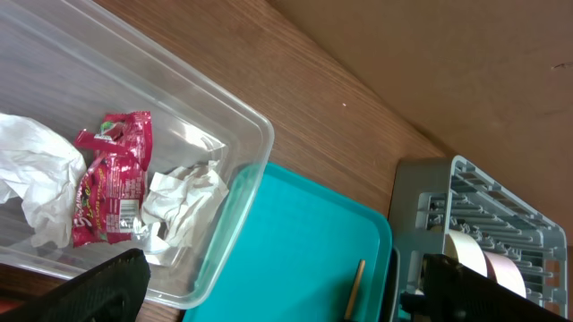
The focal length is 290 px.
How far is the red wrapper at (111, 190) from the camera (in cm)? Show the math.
True size ≈ 12.5 cm
Edge pixels: (111, 243), (113, 114)
Apparent size = √((113 - 111)² + (243 - 114)²) = 129 px
Distance = focal length · true size / apparent size = 290 · 12.5 / 129 = 28.1 cm
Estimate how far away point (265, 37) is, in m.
0.427
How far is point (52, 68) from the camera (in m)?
0.287
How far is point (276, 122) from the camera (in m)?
0.421
